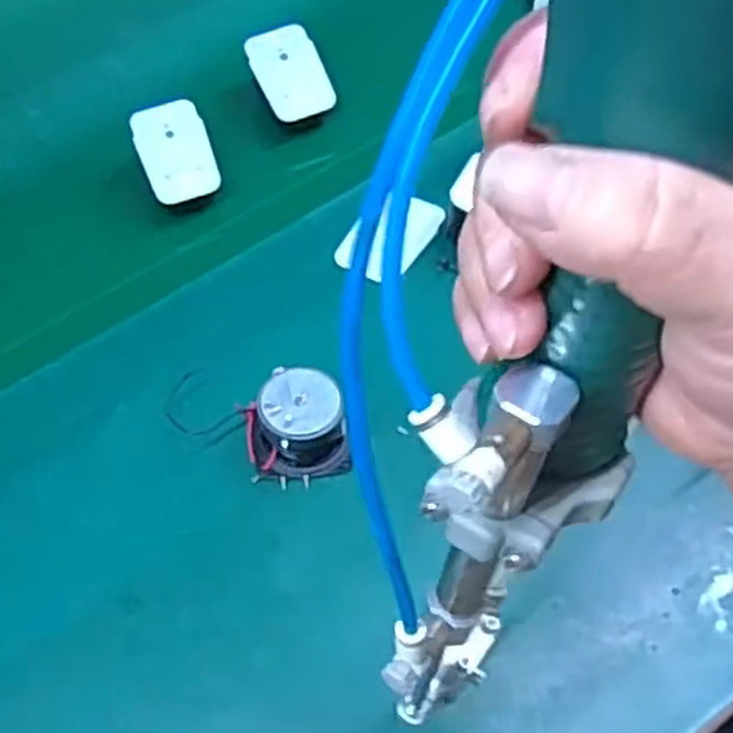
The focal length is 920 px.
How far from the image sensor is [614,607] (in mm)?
455

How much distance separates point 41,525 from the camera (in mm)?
459

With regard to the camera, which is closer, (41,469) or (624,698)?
(624,698)

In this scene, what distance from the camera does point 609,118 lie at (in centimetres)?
16.6

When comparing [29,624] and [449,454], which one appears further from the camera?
[29,624]

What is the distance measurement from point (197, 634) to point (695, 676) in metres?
0.22

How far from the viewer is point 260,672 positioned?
16.61 inches

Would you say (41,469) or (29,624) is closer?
(29,624)

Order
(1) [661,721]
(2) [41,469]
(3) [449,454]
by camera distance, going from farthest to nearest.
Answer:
(2) [41,469]
(1) [661,721]
(3) [449,454]

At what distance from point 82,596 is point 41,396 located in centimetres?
12.3

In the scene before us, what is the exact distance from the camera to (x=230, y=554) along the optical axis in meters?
0.46

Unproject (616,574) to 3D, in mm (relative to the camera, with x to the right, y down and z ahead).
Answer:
(118, 101, 466)

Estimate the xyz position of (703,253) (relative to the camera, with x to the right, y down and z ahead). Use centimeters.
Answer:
(5.3, -1.8, 15.7)

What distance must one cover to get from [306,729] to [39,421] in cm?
22.1

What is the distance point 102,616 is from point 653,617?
0.855 feet

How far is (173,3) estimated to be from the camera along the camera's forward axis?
717 mm

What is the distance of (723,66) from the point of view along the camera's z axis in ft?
0.52

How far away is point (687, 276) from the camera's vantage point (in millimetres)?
159

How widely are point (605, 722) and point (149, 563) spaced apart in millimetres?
223

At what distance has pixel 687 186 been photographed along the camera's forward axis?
156 millimetres

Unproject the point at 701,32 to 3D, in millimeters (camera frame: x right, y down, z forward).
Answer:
(51, -52, 155)

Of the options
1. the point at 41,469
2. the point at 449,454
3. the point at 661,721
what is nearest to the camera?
the point at 449,454

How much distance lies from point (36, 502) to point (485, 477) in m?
0.35
